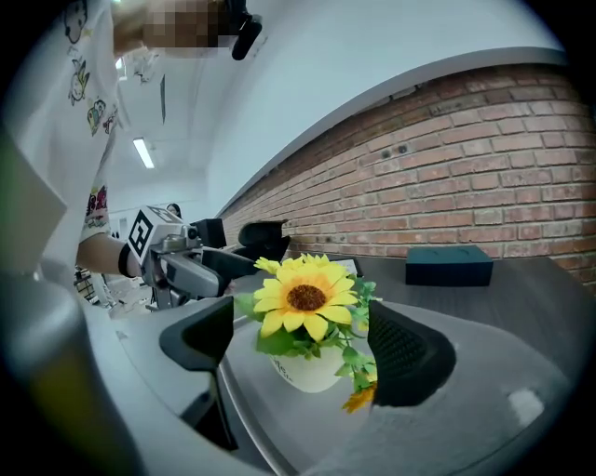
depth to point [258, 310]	0.10 metres
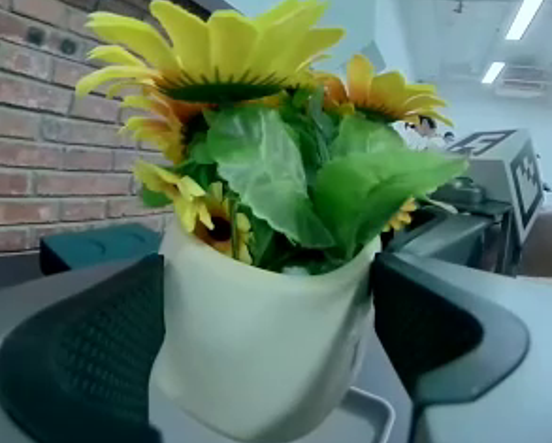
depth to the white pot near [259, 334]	0.10 metres
